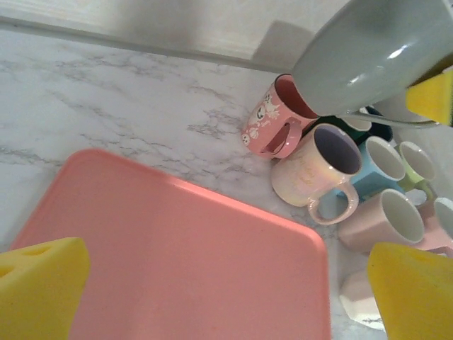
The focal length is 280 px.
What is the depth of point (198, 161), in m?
0.422
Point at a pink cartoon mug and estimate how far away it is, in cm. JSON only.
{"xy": [272, 120], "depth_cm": 40.8}
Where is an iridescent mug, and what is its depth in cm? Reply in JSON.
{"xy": [318, 171], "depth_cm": 37.1}
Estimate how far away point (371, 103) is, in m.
0.213
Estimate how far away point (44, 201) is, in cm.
30.1
